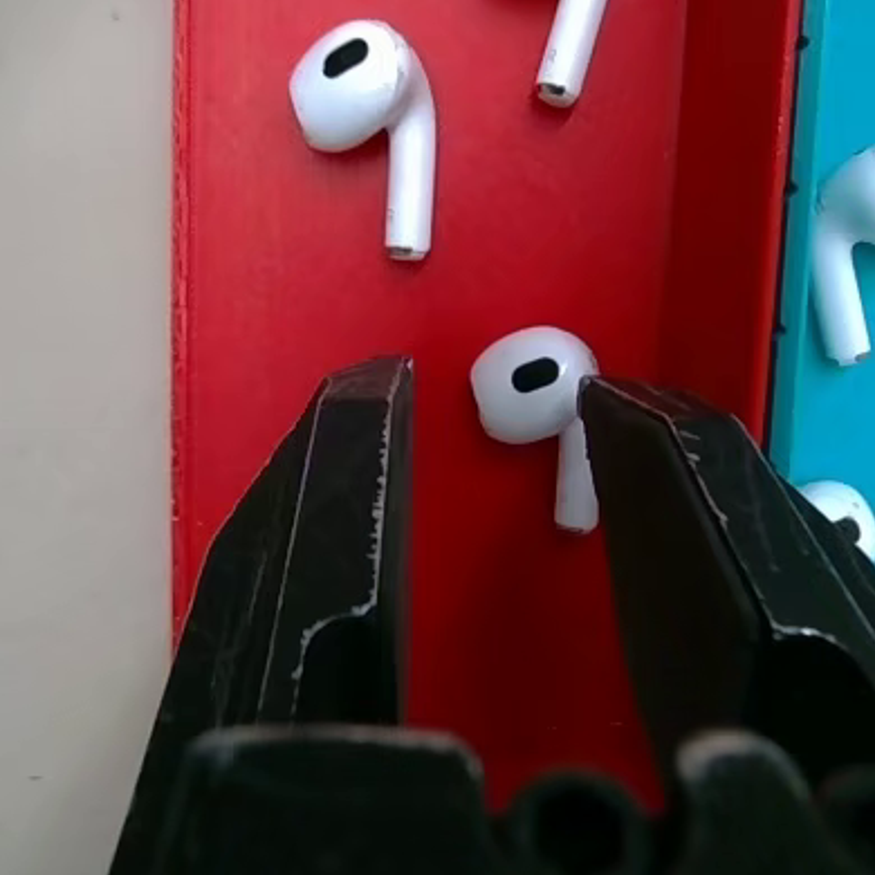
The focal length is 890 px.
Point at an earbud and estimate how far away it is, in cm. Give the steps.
Position in the image: (362, 84)
Edges: (319, 39), (432, 195)
Size in the image = √((432 − 319)² + (195 − 39)²) = 193 px
Physical size ≈ 2.7 cm
Distance = focal length × physical size / size in the image = 890 × 2.7 / 193 = 12.5 cm
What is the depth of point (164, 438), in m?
0.127
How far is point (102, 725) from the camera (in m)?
0.129
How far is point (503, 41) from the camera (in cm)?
13.2
